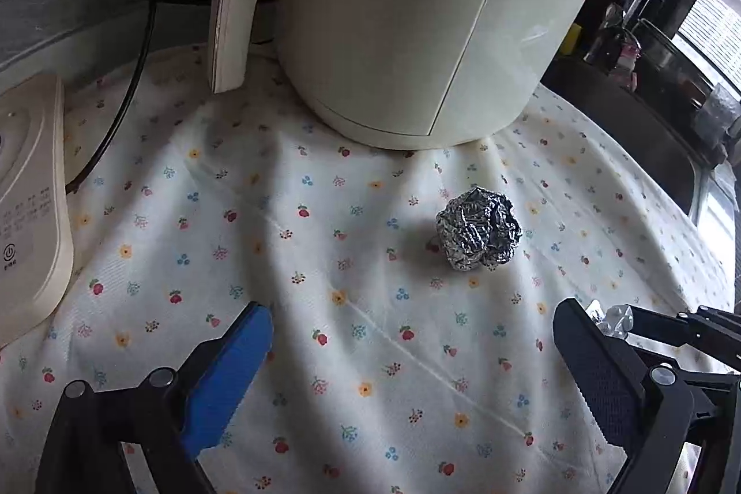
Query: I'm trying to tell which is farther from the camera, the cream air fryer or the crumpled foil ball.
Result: The crumpled foil ball.
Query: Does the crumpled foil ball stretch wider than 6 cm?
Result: No.
